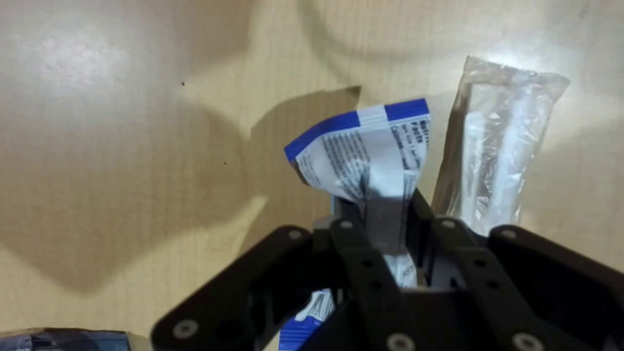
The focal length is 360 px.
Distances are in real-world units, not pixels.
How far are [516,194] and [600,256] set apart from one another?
0.09 metres

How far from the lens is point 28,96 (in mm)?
214

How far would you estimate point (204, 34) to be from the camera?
0.20m

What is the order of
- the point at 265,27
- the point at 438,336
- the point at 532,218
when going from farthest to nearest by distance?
the point at 532,218, the point at 265,27, the point at 438,336

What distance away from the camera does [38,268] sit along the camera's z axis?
0.25 meters

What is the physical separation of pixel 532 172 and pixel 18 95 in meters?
0.32

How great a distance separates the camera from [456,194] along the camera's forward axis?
222 millimetres

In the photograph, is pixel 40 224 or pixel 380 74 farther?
pixel 40 224

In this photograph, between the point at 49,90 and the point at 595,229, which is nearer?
the point at 49,90

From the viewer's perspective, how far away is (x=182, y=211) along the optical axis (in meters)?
0.23

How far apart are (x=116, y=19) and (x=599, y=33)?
273 mm

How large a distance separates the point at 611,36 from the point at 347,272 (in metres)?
0.22

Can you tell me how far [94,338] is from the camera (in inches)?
10.04

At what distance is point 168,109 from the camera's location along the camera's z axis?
0.703 ft

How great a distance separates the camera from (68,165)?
0.733 feet

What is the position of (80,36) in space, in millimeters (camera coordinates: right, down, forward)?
(-133, -80, 204)

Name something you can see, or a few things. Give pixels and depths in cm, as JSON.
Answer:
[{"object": "packet", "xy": [376, 151], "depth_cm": 15.2}]

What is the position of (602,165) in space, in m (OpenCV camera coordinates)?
(0.182, -0.007, 0.226)
